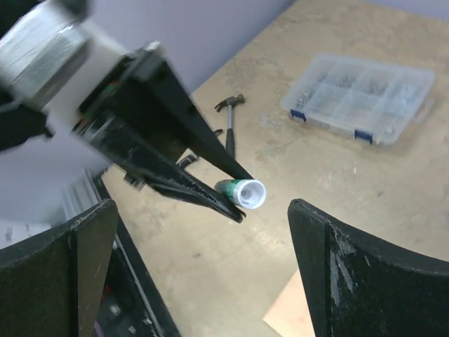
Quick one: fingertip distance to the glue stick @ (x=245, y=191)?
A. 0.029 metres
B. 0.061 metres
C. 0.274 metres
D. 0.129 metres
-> B. 0.061 metres
